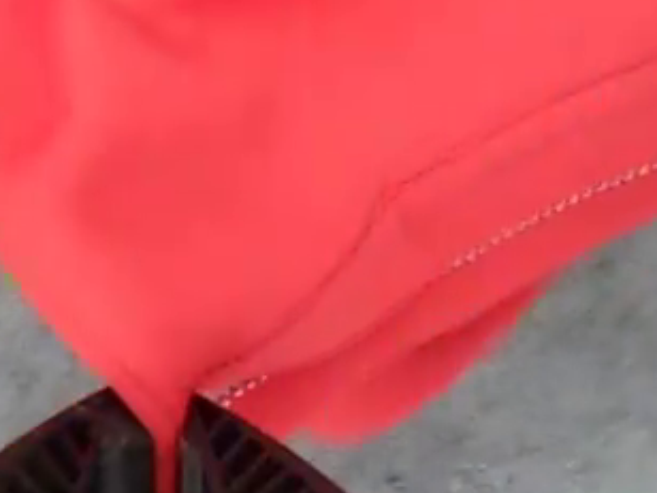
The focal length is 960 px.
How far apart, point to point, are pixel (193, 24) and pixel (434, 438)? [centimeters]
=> 11.3 centimeters
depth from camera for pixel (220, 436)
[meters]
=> 0.126 meters
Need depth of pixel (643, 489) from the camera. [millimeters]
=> 235 millimeters
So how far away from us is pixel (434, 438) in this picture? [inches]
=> 8.7 inches
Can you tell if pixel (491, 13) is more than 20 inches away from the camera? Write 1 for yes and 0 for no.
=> 0
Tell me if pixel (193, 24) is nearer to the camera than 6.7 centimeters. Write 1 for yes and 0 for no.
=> 0
